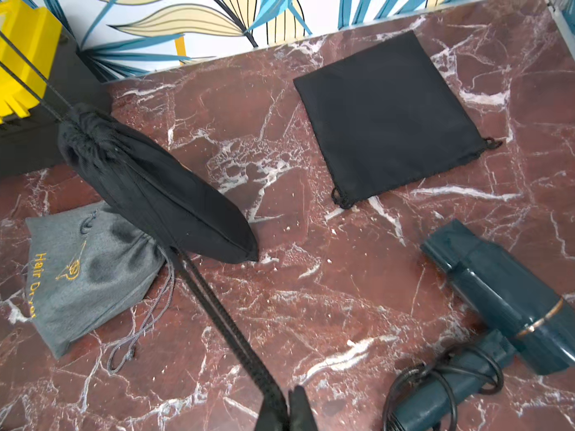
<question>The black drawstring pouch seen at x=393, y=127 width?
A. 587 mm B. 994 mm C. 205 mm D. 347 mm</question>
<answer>C.</answer>
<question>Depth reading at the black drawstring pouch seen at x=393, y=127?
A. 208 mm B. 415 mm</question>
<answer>B.</answer>
